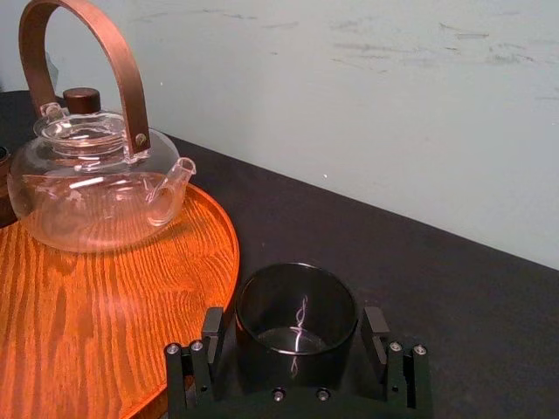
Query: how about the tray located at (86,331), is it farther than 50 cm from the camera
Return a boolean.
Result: false
